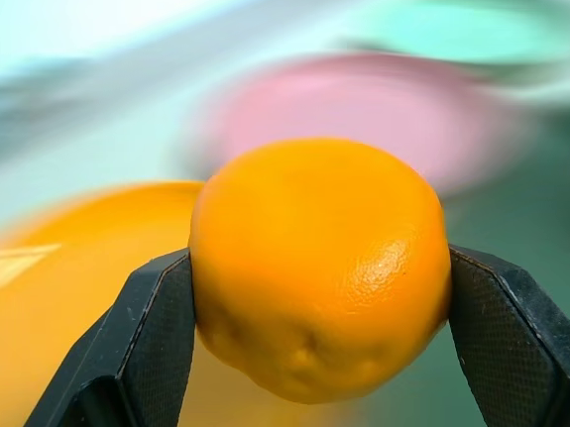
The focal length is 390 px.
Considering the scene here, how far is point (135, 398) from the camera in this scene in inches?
2.40

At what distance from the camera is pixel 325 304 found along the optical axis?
0.07 m

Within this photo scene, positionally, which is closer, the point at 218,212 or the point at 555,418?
the point at 555,418

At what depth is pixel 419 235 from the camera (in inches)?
3.25

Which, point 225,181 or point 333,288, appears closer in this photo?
point 333,288

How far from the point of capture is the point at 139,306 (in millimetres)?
68

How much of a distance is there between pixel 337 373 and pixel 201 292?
0.110ft

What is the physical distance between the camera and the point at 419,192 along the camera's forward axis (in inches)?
3.58

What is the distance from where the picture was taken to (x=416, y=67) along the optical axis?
324 millimetres

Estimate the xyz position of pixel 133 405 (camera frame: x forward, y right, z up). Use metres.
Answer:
(0.060, -0.024, -0.030)

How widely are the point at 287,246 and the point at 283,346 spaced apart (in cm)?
2.0

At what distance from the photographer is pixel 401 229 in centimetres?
8.2

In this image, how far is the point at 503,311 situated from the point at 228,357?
5.8cm

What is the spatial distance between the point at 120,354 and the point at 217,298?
0.084ft

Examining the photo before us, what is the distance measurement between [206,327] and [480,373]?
0.192ft

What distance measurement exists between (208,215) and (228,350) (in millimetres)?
31

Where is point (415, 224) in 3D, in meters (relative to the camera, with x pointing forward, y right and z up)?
(0.083, 0.028, -0.002)

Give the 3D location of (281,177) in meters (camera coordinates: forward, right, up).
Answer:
(0.093, -0.001, 0.008)

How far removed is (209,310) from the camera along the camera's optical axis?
86 mm

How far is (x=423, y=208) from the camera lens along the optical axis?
0.09m
